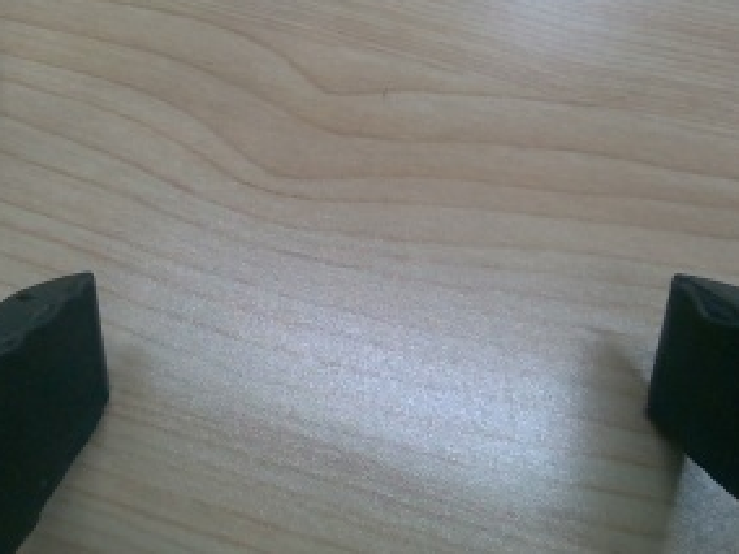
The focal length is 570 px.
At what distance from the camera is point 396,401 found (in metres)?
0.099

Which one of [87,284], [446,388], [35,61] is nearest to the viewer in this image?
[87,284]

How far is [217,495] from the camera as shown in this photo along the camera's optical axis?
0.090 metres

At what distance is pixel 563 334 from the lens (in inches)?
4.20

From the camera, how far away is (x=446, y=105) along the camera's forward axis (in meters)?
0.128

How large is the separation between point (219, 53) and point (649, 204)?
0.101 metres

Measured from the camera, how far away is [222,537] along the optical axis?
0.088 m

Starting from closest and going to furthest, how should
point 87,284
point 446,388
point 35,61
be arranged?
point 87,284, point 446,388, point 35,61

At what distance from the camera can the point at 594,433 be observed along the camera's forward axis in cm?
9.9

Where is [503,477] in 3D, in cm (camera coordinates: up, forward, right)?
(-3.3, 9.5, 2.2)

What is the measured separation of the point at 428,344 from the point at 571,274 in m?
0.032

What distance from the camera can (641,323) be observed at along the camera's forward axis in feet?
0.357

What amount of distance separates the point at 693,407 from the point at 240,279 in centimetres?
7.5

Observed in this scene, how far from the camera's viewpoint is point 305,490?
0.301 feet

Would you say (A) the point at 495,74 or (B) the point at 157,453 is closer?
(B) the point at 157,453

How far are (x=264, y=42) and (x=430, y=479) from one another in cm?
10.3

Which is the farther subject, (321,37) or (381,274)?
(321,37)

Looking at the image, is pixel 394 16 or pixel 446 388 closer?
pixel 446 388

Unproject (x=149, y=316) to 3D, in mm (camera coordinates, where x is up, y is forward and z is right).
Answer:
(-7, 102, -41)

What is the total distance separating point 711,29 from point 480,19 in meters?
0.057

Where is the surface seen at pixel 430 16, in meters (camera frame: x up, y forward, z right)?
(0.064, 0.139, 0.015)

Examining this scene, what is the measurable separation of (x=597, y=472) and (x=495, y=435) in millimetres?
17

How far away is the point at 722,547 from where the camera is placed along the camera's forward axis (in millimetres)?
93
